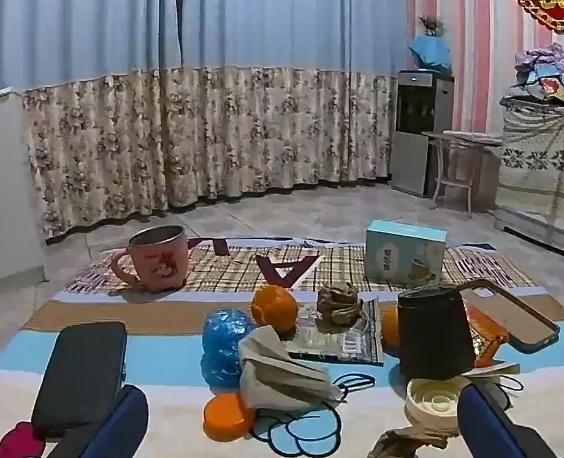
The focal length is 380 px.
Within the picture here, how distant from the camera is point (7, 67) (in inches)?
64.08

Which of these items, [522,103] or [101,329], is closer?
[101,329]

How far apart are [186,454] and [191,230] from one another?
6.634 ft

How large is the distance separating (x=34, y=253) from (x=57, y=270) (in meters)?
0.17

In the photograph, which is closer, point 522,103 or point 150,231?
point 150,231

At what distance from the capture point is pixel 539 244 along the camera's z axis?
77.81 inches

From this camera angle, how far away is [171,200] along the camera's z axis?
2499 millimetres

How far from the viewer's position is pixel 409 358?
0.978 feet

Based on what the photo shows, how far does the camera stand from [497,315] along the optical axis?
403 millimetres

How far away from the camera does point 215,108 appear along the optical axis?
8.096 ft

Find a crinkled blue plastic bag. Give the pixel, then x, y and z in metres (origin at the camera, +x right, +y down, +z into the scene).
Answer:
[225,346], at (-0.050, 0.101, 0.318)

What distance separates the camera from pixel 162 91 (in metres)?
2.22

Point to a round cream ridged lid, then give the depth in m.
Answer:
(433, 401), 0.276 m

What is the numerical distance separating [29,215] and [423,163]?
2.72 meters

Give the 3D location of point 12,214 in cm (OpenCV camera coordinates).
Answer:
(-127.3, -11.6, 146.7)

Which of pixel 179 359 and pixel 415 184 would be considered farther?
pixel 415 184

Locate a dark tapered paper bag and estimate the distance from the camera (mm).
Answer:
(436, 334), 291 mm

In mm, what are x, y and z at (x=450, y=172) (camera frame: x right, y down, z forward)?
(1308, -477, 2751)

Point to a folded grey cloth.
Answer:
(282, 376)

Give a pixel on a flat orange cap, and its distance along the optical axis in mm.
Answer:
[228,416], 261 mm

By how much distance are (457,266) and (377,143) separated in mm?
2795

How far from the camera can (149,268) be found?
0.46 metres
